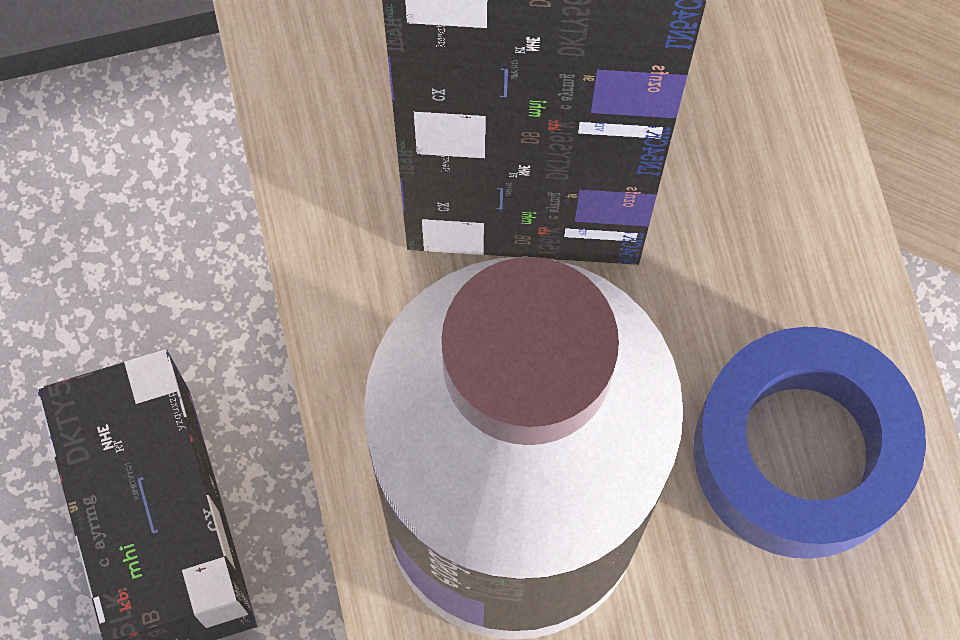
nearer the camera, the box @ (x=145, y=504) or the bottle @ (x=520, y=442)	bottle
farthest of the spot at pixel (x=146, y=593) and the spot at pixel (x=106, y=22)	spot at pixel (x=106, y=22)
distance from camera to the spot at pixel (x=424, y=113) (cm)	40
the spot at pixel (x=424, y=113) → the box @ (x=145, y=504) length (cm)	46
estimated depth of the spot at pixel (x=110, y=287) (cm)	93
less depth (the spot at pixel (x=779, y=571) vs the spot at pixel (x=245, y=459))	spot at pixel (x=779, y=571)
